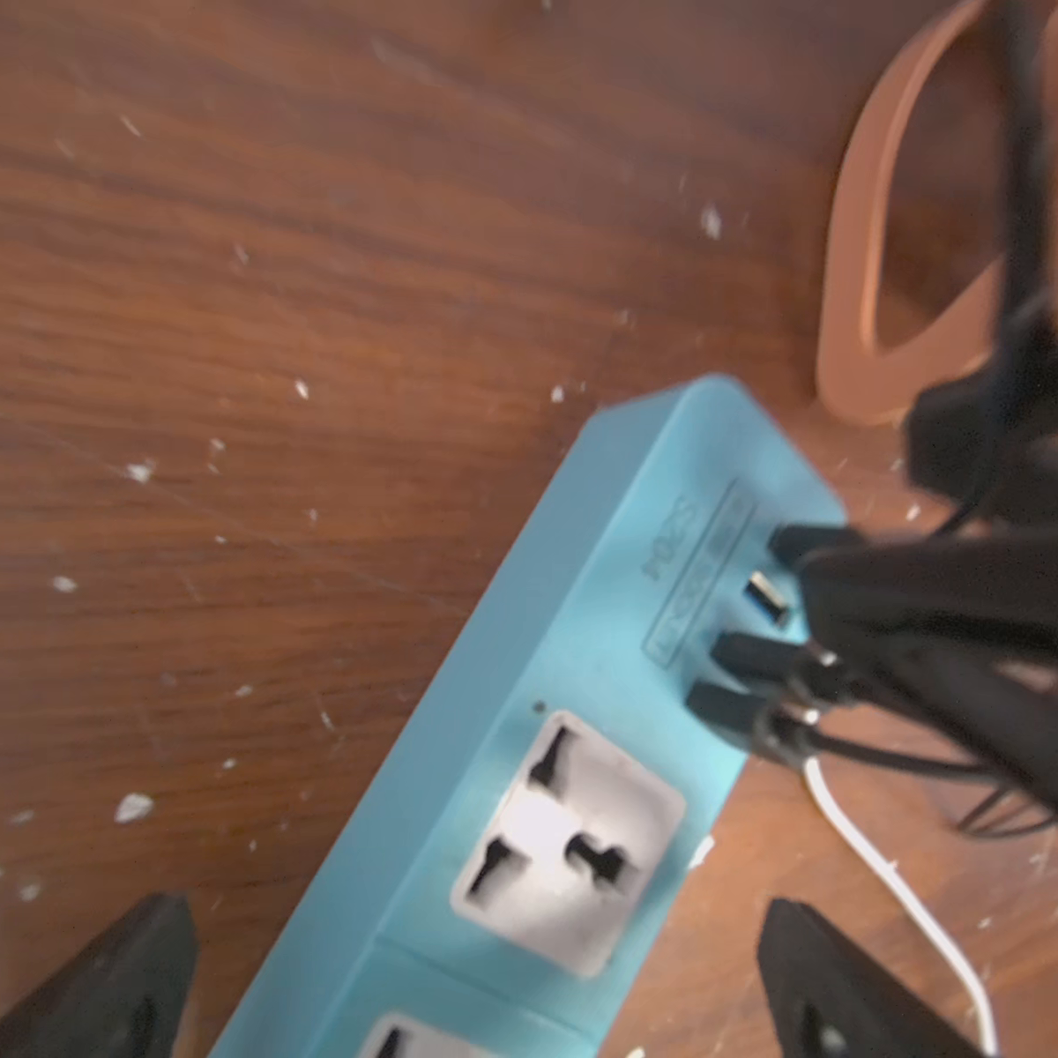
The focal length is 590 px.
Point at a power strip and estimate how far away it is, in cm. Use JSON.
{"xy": [466, 938], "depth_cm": 9.4}
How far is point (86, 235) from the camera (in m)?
0.104
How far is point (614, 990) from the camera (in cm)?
10.5
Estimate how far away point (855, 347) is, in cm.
15.0
